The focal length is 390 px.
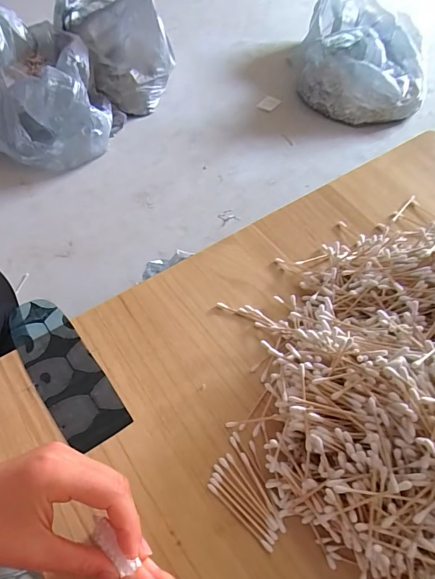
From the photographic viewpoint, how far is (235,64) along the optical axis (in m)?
1.862

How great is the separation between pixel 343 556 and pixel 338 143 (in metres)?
1.411

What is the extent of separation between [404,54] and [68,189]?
1.391 metres

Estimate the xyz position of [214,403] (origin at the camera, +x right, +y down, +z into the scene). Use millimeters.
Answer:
(-4, 112, 368)

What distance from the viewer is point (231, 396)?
1.227 feet

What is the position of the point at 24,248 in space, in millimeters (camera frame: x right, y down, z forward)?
(-536, -110, 1050)

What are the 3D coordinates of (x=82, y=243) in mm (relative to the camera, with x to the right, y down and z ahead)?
(-386, -127, 1101)

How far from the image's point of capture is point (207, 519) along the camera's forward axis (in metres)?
0.308

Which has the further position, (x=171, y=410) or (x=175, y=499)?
(x=171, y=410)

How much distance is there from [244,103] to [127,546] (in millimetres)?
1608

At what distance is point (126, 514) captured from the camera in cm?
21.7

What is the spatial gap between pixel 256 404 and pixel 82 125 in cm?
111.5

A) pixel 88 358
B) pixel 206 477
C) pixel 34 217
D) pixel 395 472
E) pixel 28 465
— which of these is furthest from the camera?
pixel 34 217

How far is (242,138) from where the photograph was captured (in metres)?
1.492

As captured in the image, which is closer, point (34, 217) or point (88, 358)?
point (88, 358)

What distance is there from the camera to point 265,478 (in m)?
0.328

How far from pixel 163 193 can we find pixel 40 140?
43.3cm

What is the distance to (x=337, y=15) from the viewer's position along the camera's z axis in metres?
1.734

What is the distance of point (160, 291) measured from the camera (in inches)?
17.06

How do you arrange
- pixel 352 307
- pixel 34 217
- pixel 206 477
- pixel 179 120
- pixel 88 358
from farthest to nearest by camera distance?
pixel 179 120 → pixel 34 217 → pixel 352 307 → pixel 88 358 → pixel 206 477

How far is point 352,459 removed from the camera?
0.979 ft

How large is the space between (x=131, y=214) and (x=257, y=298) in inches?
32.85

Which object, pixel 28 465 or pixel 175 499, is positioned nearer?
pixel 28 465
